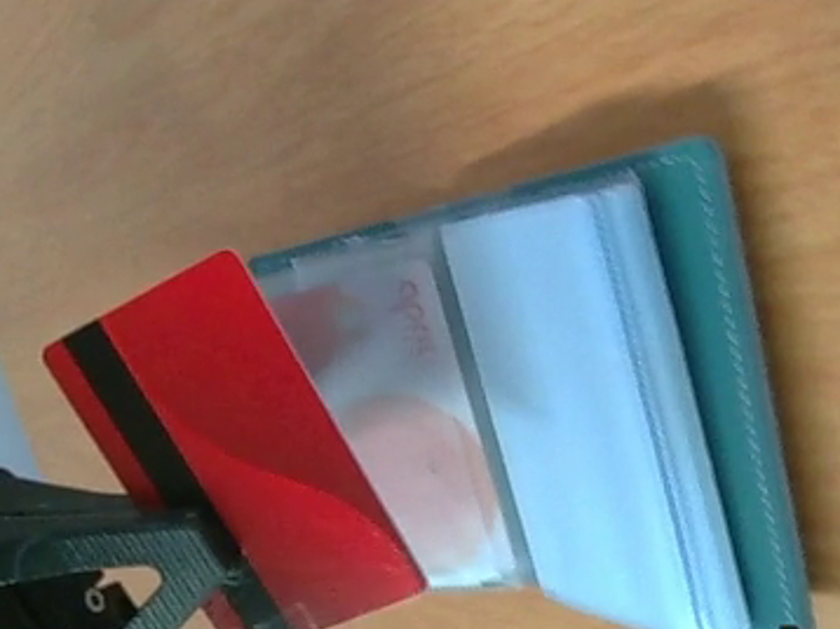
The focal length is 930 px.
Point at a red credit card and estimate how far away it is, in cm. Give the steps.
Position in the image: (186, 383)
Opposite edges: (137, 298), (324, 627)
Size in the image = √((324 - 137)² + (627 - 298)²) = 378 px
Physical size ≈ 8.3 cm
Depth = focal length × physical size / size in the image = 930 × 8.3 / 378 = 20.4 cm
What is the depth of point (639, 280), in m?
0.174
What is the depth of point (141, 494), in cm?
20.7
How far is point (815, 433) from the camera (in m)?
0.177
